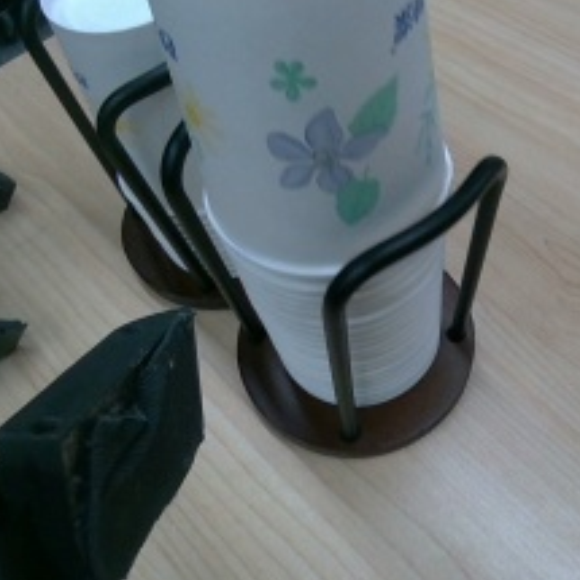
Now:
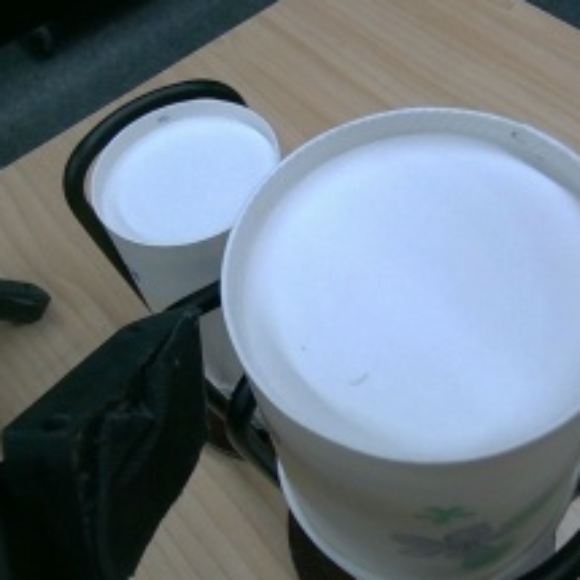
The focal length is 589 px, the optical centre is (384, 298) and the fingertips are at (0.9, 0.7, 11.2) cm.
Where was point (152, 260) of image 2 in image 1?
[95, 51]
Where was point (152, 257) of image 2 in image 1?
[95, 48]
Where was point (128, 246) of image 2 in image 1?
[73, 38]
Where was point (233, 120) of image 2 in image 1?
out of view
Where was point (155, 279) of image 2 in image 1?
[97, 70]
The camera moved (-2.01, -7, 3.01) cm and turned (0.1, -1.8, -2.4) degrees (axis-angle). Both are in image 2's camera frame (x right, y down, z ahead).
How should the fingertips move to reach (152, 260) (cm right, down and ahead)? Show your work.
Match in image 1: (95, 51)
Lens distortion: small
Corrected for the turn = (95, 51) rotated by (-0.1, 1.8, 2.4) degrees = (128, 44)
Disparity in y = 44 - 260 = -216 px
Pixels from centre = 44 - 298 = -254 px
Depth = (focal length * move down - pixels from centre * move ahead) / disparity = (589 * (-7) - (-254) * 3.01) / (-216) = (-4123 - (-764.54)) / (-216) = -3358.46 / (-216) = 15.5 cm
Right of the camera = (x - centre x) * depth / focal length = (152 - 384) * 15.5 / 589 = -6.1 cm
Down from the camera = (y - centre y) * depth / focal length = (260 - 298) * 15.5 / 589 = -1.0 cm
Offset = (right, down, depth) - fingertips = (-6.1, -1.0, 15.5) - (0.9, 0.7, 11.2) = (-7.0, -1.7, 4.3) cm
Between the fingers? no
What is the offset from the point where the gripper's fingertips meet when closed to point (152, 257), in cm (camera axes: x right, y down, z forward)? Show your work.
Match in image 1: (95, 48)
Lens distortion: small
Corrected for the turn = (95, 48) rotated by (-0.1, 1.8, 2.4) degrees = (128, 41)
Disparity in y = 41 - 257 = -216 px
Pixels from centre = 41 - 298 = -257 px
Depth = (focal length * move down - pixels from centre * move ahead) / disparity = (589 * (-7) - (-257) * 3.01) / (-216) = (-4123 - (-773.57)) / (-216) = -3349.43 / (-216) = 15.5 cm
Right of the camera = (x - centre x) * depth / focal length = (152 - 384) * 15.5 / 589 = -6.1 cm
Down from the camera = (y - centre y) * depth / focal length = (257 - 298) * 15.5 / 589 = -1.1 cm
Offset = (right, down, depth) - fingertips = (-6.1, -1.1, 15.5) - (0.9, 0.7, 11.2) = (-7.0, -1.8, 4.3) cm
Between the fingers? no
